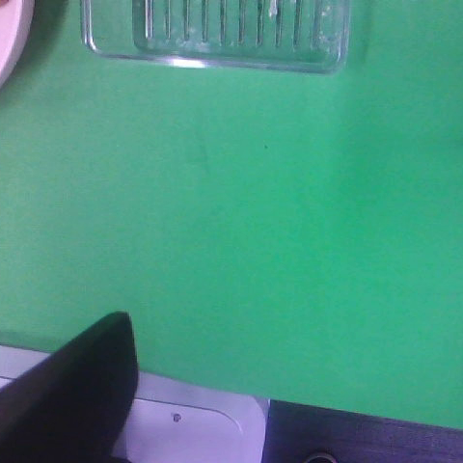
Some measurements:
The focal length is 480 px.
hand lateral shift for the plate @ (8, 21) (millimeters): 162 left
